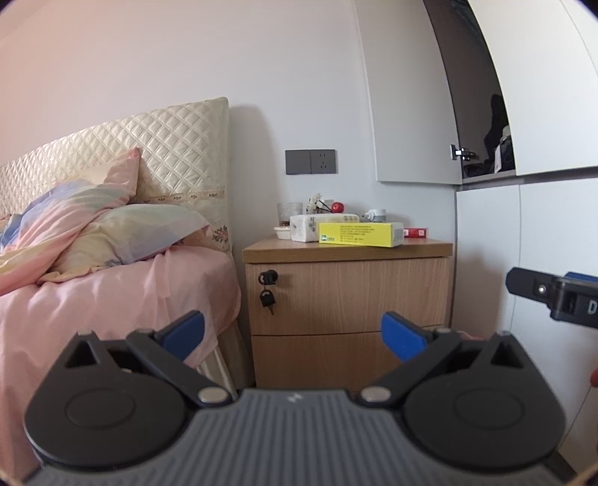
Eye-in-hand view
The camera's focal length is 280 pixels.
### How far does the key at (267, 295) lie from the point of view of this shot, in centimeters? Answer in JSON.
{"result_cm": 48.4}

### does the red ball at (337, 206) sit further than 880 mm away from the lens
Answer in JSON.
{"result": false}

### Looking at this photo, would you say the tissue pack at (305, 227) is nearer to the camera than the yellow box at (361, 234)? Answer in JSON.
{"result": false}

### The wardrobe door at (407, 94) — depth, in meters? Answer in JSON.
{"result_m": 0.855}

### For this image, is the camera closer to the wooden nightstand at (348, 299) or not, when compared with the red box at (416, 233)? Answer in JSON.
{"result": true}

